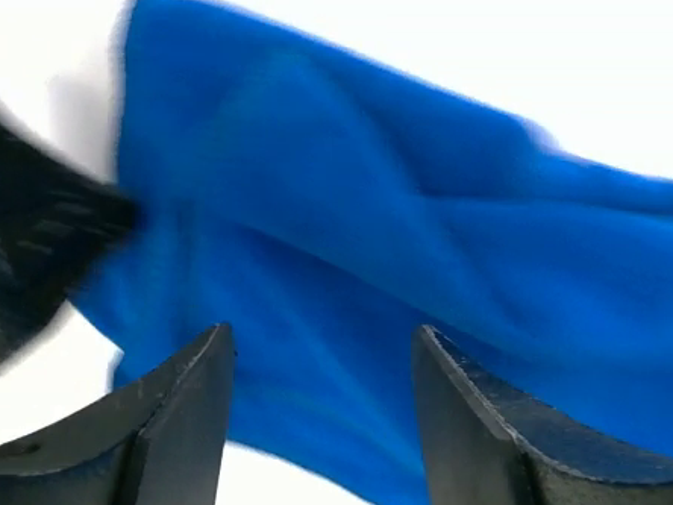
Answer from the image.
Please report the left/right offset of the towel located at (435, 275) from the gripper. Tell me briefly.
From here, 3.7 centimeters to the right.
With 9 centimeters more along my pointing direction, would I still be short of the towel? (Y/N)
N
